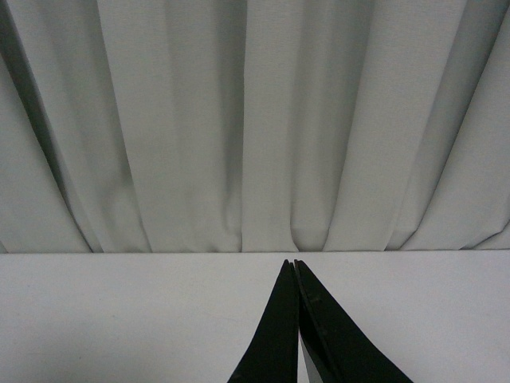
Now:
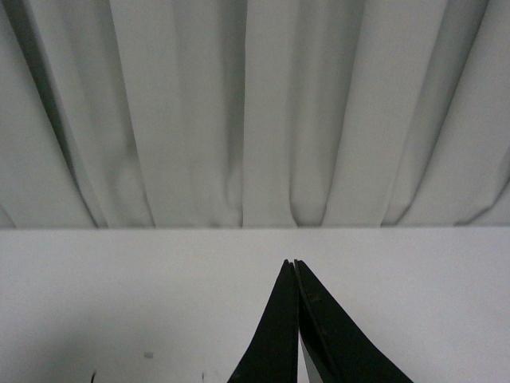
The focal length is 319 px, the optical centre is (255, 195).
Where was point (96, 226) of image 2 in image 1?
[91, 251]
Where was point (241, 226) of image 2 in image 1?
[240, 251]
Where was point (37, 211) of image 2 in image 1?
[28, 235]
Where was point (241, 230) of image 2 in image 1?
[240, 255]
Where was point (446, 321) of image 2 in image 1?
[457, 359]
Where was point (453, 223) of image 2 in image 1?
[459, 248]
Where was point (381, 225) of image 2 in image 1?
[385, 250]
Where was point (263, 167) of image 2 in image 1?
[263, 194]
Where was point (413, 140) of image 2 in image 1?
[419, 166]
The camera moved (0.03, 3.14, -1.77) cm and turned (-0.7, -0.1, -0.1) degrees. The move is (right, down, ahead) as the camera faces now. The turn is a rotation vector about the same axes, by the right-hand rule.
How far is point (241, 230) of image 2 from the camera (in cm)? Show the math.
Match in image 1: (240, 255)
Lens distortion: small
Corrected for the turn = (240, 255) rotated by (0.7, 0.1, 0.1) degrees = (240, 251)
Disparity in y = 251 − 230 = 21 px
Pixels from centre = 251 − 195 = 56 px
Depth = (focal length × move down − pixels from centre × move ahead) / disparity = (319 × 3.14 − 56 × (-1.77)) / 21 = (1001.66 − (-99.12)) / 21 = 1100.78 / 21 = 52.4 cm
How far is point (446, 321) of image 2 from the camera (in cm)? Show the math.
Match in image 1: (457, 359)
Lens distortion: small
Corrected for the turn = (457, 359) rotated by (0.7, 0.1, 0.1) degrees = (456, 355)
Disparity in y = 355 − 321 = 34 px
Pixels from centre = 355 − 195 = 160 px
Depth = (focal length × move down − pixels from centre × move ahead) / disparity = (319 × 3.14 − 160 × (-1.77)) / 34 = (1001.66 − (-283.2)) / 34 = 1284.86 / 34 = 37.8 cm
